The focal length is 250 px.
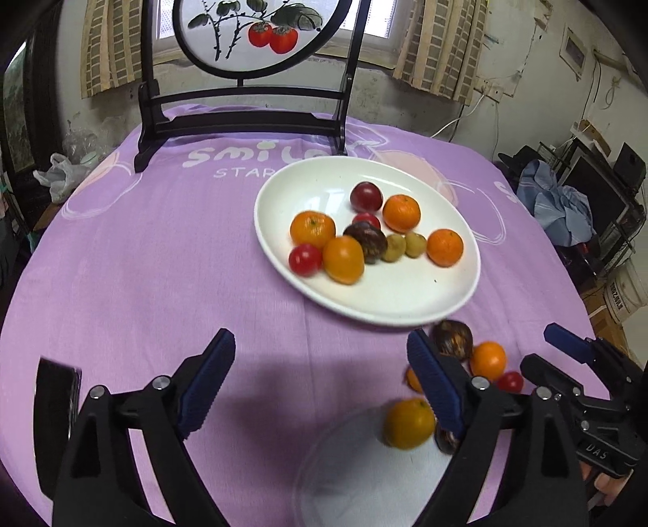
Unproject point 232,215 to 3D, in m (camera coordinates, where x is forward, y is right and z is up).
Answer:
(0.263, -0.098, 0.057)

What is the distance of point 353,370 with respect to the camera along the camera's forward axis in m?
0.18

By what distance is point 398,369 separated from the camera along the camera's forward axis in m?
0.19

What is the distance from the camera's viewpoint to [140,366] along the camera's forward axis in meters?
0.15

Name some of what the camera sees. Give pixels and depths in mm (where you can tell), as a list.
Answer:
- loose fruits [409,422]: 133 mm
- white oval plate [388,295]: 224 mm
- round persimmon painting [242,36]

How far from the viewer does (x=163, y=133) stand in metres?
0.33

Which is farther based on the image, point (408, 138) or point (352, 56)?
point (408, 138)

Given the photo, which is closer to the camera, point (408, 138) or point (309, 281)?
point (309, 281)

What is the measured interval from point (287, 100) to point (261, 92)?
2.176 ft

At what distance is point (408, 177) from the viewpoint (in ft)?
1.07

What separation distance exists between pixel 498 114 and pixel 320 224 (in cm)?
127.6

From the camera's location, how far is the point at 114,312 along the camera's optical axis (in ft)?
0.56

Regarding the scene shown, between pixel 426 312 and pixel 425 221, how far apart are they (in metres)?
0.14

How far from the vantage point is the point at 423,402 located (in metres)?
0.14

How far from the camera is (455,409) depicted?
0.06 m

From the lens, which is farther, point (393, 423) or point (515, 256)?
point (515, 256)

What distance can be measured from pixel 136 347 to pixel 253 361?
10.5 centimetres

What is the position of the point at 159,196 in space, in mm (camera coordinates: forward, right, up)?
(270, -212, 92)
